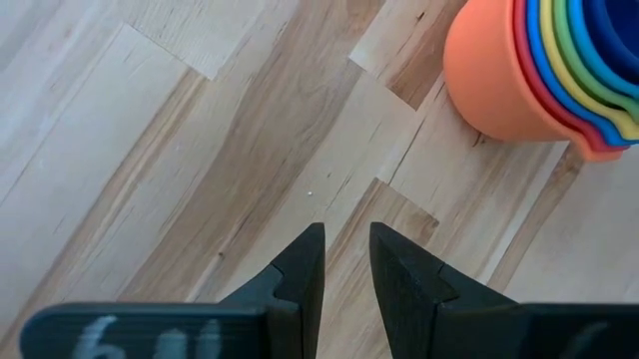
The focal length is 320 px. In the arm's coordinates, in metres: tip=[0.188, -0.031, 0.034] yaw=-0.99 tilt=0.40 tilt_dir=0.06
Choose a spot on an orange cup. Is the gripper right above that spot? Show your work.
Orange cup: at (497, 105)
Where the gripper would land: (322, 221)
Offset right in the image: about 0.065 m
Offset up in the image: about 0.050 m
Image right, in the arm's axes = (cos(yaw), sin(yaw)) = (cos(-0.99), sin(-0.99)) = (0.549, -0.836)
Image up, in the arm's axes = (-sin(yaw), cos(yaw)) = (0.836, 0.549)
Move = offset right * image right + offset up * image up = 0.065 * (0.549, -0.836) + 0.050 * (0.836, 0.549) = (0.077, -0.027) m
New position = tip + move = (0.188, -0.031) + (0.077, -0.027) = (0.265, -0.058) m
Length of the move = sqrt(0.077^2 + (-0.027)^2) = 0.082 m
Lined up (within 0.02 m)? 0.082 >= 0.02, so no
